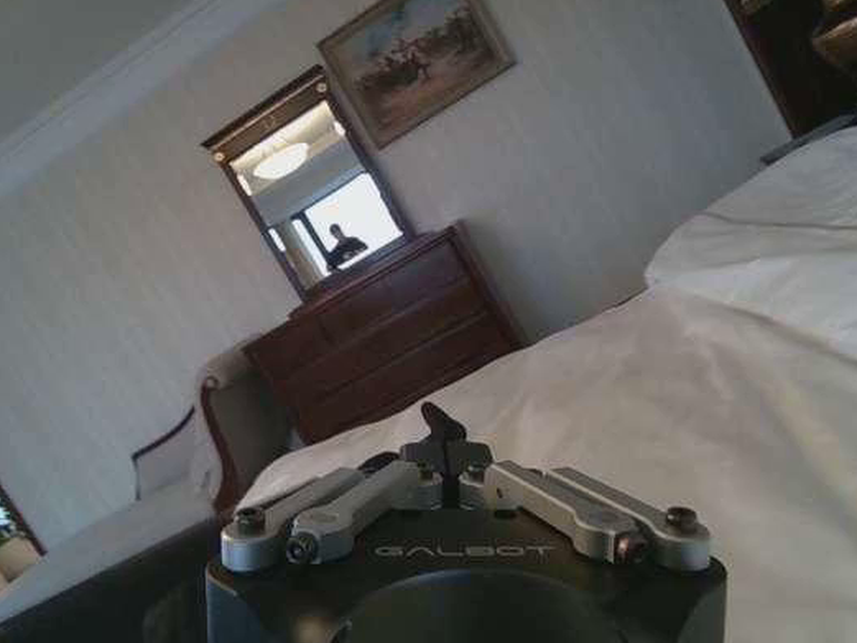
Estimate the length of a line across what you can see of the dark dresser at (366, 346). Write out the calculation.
Physical size ≈ 113.4 cm
Edges: (276, 395), (485, 282)
Apparent size = sqrt((485 - 276)^2 + (395 - 282)^2) = 238 px
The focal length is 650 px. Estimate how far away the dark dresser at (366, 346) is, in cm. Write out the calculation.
Distance = focal length * physical size / apparent size = 650 * 113.4 / 238 = 309.7 cm
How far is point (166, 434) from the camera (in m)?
3.711
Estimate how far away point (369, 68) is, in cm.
321.8
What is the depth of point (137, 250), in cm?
356.4
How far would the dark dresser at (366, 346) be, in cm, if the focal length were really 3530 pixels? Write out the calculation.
Distance = focal length * physical size / apparent size = 3530 * 113.4 / 238 = 1681.9 cm
